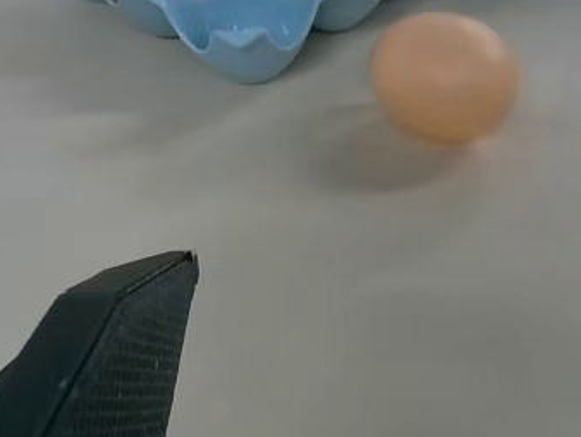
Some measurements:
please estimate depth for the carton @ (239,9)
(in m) 0.243
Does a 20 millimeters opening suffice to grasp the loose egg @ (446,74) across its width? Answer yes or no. no
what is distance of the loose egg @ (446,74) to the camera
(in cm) 19.7
